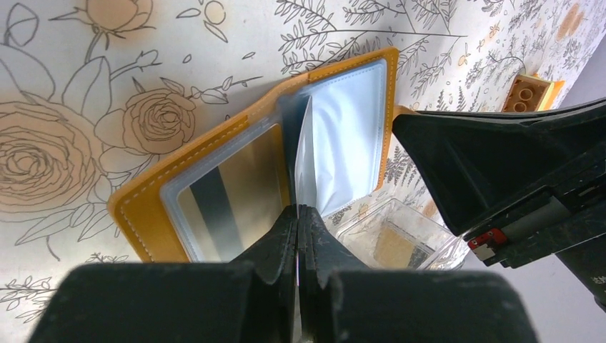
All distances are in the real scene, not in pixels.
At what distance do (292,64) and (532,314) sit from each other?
0.79 meters

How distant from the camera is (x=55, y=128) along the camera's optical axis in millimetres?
95

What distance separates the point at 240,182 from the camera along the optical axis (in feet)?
0.45

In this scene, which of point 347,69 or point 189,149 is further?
point 347,69

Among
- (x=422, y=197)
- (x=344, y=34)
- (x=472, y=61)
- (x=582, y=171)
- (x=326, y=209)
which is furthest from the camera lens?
(x=422, y=197)

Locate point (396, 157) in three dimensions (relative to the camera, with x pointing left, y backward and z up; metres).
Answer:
(-0.075, -0.249, 0.014)

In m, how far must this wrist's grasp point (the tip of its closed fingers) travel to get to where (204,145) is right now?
0.06

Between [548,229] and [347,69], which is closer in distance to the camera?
[548,229]

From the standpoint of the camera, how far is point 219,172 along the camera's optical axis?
0.13 m

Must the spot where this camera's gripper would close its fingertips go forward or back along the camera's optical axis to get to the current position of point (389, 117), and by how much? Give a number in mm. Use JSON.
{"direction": "forward", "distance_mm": 42}

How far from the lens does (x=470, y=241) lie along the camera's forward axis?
6.35 inches

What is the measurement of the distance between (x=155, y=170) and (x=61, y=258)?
0.170 ft

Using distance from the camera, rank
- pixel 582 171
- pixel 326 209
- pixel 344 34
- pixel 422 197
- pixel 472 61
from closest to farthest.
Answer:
pixel 582 171 → pixel 344 34 → pixel 326 209 → pixel 472 61 → pixel 422 197

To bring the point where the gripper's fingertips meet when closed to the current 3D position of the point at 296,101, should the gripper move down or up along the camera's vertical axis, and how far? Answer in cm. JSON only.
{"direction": "up", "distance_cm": 5.4}

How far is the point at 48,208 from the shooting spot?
0.10 m

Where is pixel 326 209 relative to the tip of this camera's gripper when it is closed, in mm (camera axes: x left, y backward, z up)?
(-17, -50, -3)

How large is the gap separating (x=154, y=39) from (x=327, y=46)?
79 mm

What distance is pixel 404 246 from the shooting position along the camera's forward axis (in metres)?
0.28

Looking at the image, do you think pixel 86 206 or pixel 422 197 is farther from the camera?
pixel 422 197

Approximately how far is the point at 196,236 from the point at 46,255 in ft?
0.17

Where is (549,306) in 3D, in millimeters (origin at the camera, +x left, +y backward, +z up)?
(-503, -625, -272)

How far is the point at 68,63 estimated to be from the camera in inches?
3.50

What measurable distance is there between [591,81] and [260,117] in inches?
26.70

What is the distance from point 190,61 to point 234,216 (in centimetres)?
7.0

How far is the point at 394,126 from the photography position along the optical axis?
195mm

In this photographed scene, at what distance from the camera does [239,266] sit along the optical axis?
0.03m

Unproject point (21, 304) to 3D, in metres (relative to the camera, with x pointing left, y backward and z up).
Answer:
(0.107, -0.115, -0.049)
